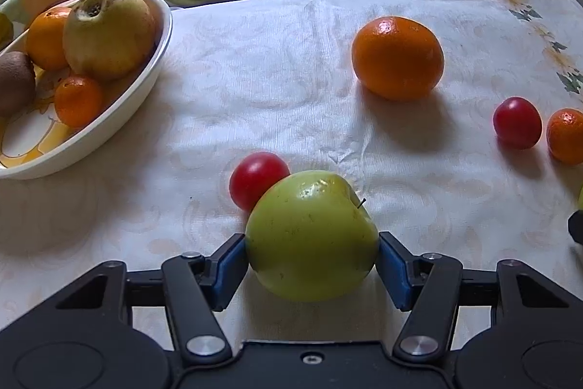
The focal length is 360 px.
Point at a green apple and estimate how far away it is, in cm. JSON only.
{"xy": [313, 241], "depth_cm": 11.9}
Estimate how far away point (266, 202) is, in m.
0.130
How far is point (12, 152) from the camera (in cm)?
19.8
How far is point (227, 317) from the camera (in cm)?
14.9
